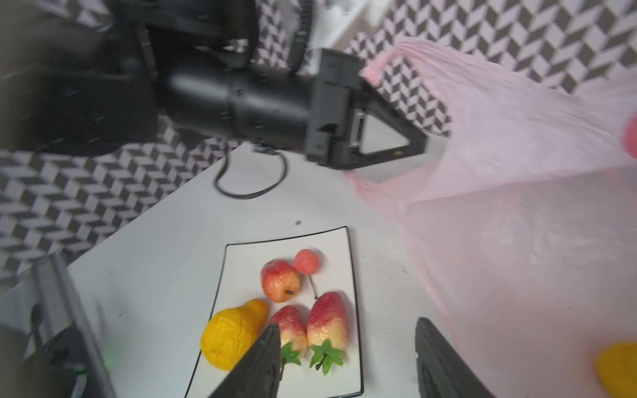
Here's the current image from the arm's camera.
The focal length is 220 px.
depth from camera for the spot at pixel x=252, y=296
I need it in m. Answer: 0.345m.
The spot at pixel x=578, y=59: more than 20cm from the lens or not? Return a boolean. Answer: True
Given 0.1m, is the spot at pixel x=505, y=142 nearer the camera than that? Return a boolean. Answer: False
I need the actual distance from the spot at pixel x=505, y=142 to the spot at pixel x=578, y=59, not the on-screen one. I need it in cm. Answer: 37.6cm.
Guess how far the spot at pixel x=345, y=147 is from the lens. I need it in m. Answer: 0.165m.
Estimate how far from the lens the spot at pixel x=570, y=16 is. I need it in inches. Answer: 12.5in.
